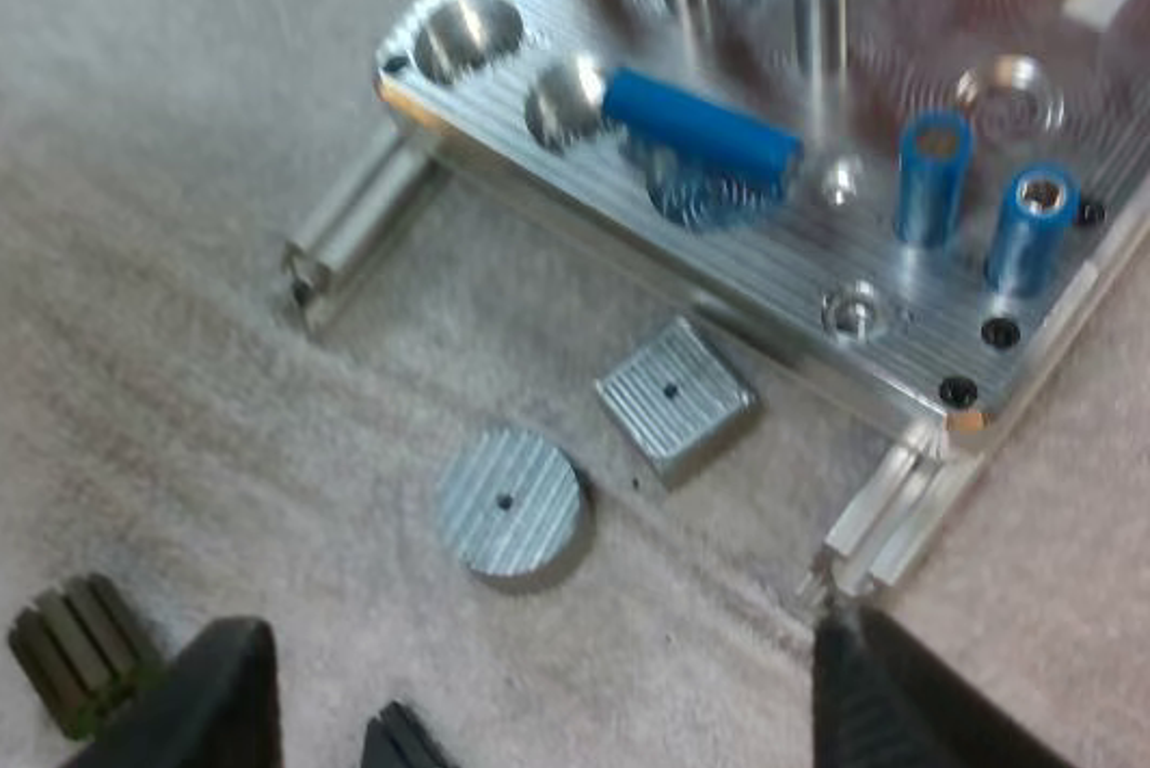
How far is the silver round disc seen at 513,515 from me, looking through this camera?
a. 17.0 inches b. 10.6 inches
a. 17.0 inches
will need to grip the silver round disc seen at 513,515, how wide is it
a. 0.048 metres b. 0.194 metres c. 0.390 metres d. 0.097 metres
a. 0.048 metres
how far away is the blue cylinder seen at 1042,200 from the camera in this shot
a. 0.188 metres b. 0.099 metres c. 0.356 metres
c. 0.356 metres
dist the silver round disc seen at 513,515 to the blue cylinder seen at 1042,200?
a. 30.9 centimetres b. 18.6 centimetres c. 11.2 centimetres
b. 18.6 centimetres
